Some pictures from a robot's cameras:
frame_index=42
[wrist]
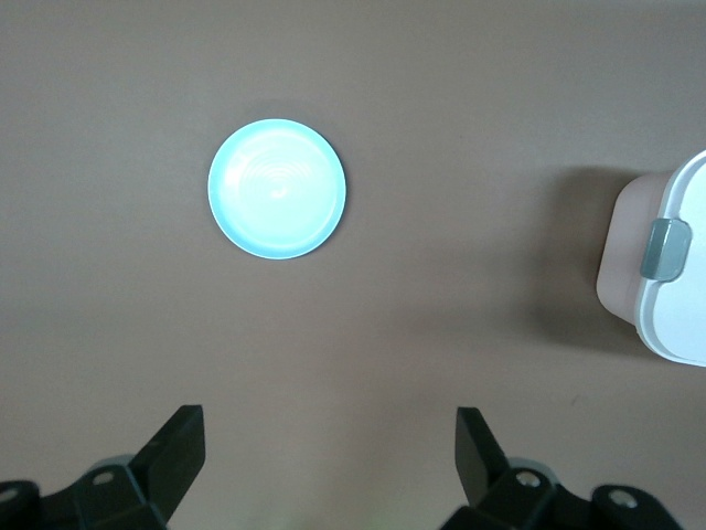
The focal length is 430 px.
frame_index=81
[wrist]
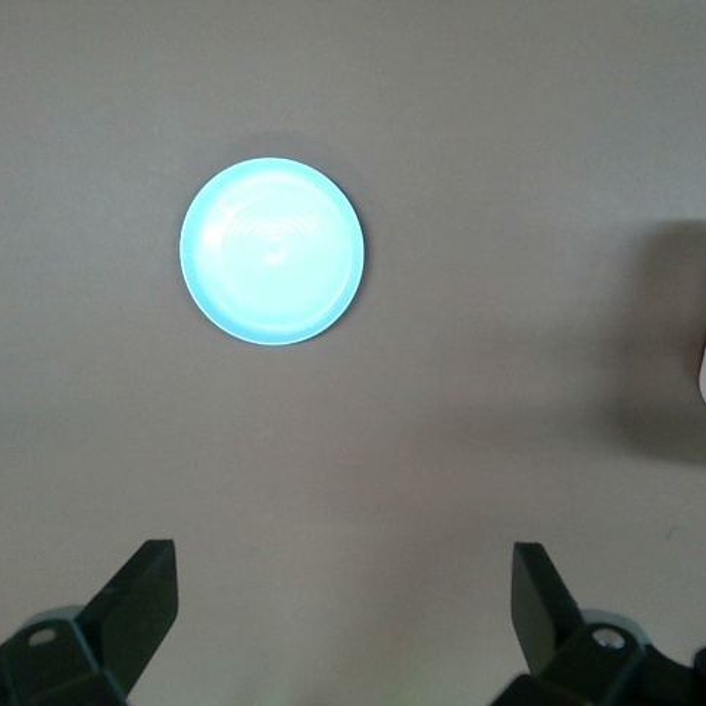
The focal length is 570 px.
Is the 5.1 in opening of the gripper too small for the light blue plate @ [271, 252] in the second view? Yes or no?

Yes.

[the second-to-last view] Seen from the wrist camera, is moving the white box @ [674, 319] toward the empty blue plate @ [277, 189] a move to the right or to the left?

left

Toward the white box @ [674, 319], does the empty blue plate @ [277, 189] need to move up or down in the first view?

down

